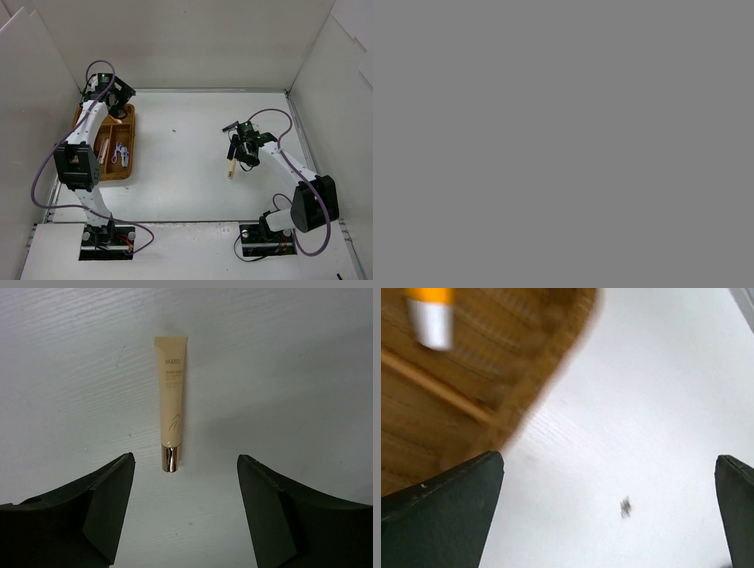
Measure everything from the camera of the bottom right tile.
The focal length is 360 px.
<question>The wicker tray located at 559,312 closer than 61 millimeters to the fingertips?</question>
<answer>no</answer>
